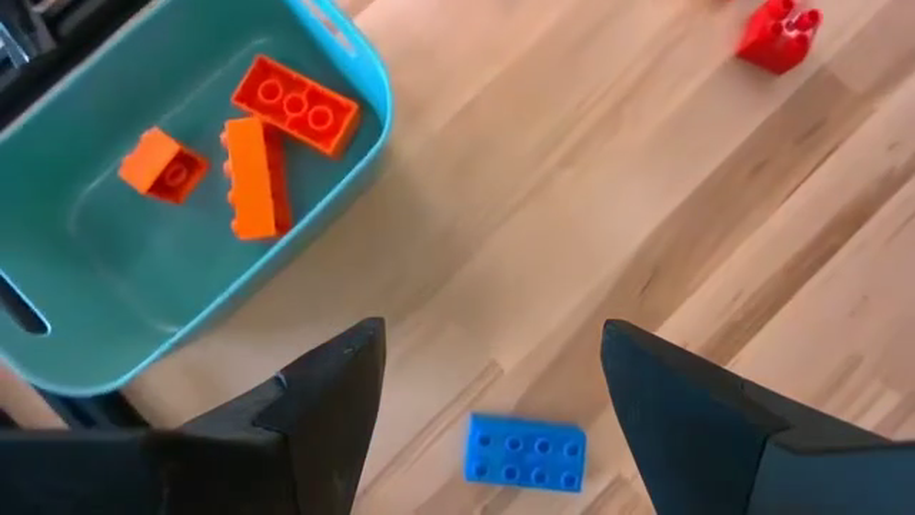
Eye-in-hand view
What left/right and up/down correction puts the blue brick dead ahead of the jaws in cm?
right: 2.6 centimetres and down: 13.5 centimetres

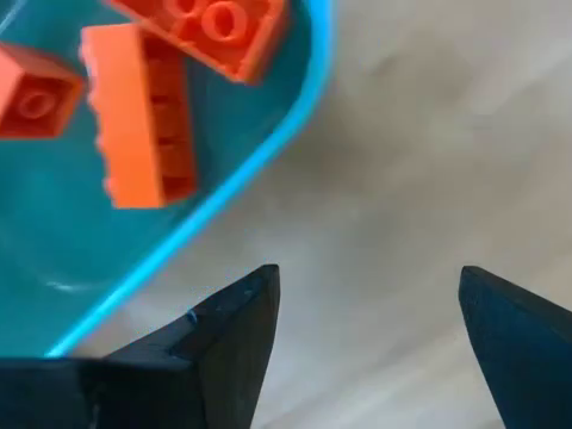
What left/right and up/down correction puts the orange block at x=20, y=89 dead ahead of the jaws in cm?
left: 13.9 centimetres and up: 5.1 centimetres

